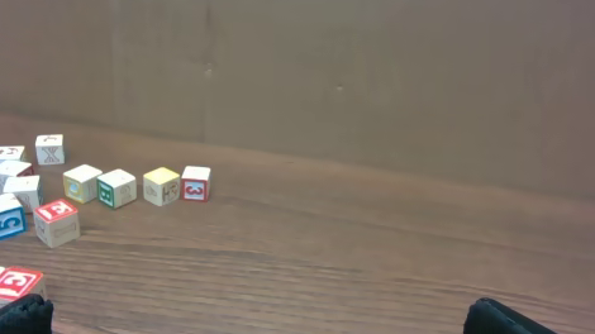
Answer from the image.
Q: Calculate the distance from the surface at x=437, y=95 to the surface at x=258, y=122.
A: Approximately 10 inches.
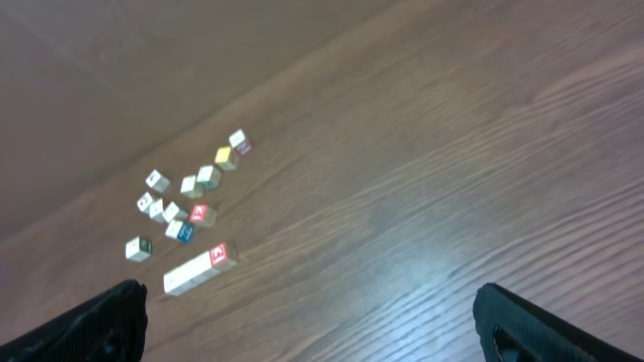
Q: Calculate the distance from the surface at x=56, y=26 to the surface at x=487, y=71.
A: Approximately 28 inches.
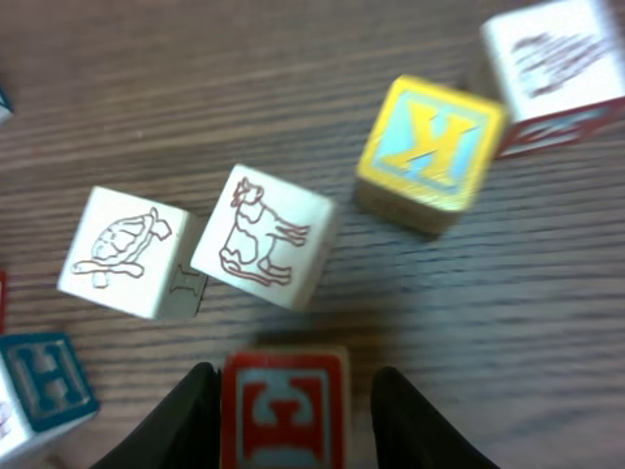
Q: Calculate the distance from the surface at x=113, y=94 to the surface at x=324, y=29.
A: Approximately 3 inches.
